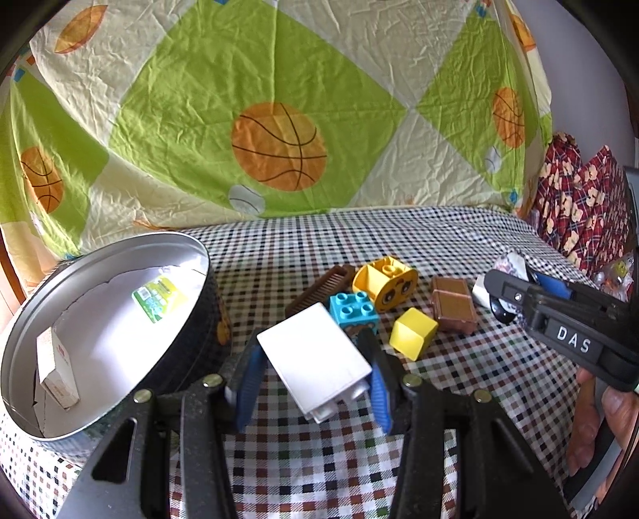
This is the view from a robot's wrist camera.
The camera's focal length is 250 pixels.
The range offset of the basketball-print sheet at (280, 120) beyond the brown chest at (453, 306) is 12.1 cm.
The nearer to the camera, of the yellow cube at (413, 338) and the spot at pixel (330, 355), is the spot at pixel (330, 355).
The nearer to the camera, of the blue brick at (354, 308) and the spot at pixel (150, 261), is the blue brick at (354, 308).
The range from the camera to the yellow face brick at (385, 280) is 20.4 cm.
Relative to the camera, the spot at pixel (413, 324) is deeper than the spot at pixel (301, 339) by 8.1 cm.
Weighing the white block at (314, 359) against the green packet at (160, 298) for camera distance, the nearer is the white block.
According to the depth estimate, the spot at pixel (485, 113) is 35.0 cm from the camera.
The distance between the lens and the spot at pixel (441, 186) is 44.3 cm.
